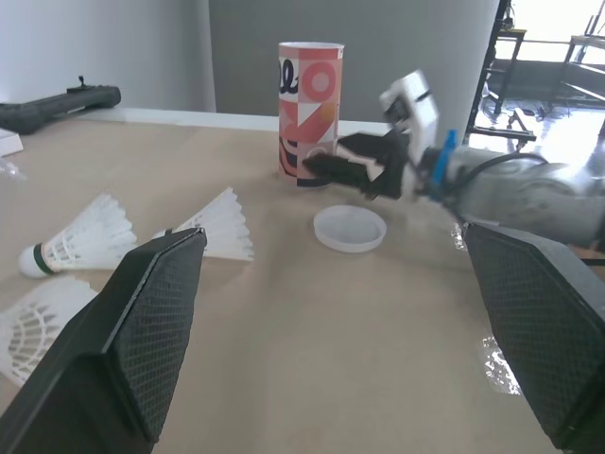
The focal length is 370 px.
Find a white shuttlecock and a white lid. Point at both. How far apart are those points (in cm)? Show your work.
White shuttlecock: pixel (99, 236), depth ≈ 29.3 cm
White lid: pixel (345, 227), depth ≈ 37.6 cm
Offset across the image ≈ 20.4 cm
Depth offset = 37.6 - 29.3 = 8.3 cm
Total distance = √(offset across the image² + depth offset²) = √(20.4² + 8.3²) = 22.0 cm
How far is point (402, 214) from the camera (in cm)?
41.0
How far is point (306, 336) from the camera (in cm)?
25.5
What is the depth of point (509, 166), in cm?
32.4
